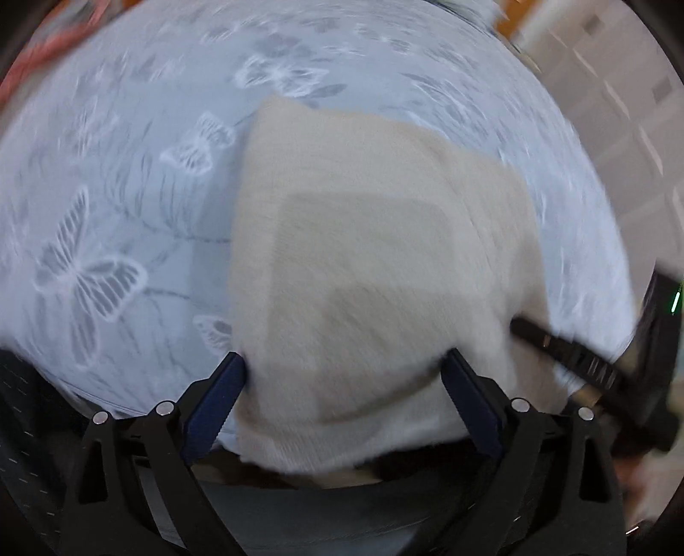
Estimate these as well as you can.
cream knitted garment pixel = (367,265)
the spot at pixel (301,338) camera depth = 12.6 cm
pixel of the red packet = not in this picture
